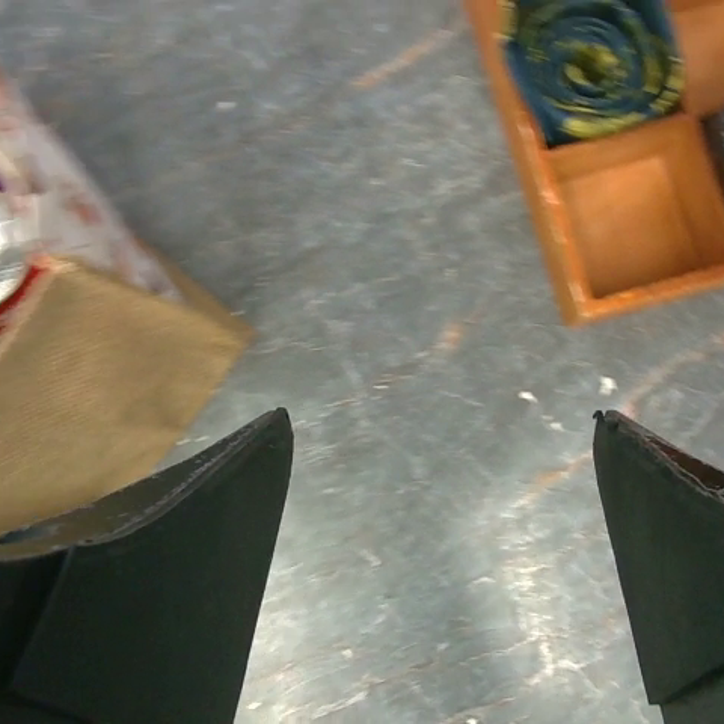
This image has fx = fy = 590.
- remaining gripper advance to the canvas bag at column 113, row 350 (cm): 8.2
- hand lateral shift for the canvas bag (cm; use signs: + is left): 14.1
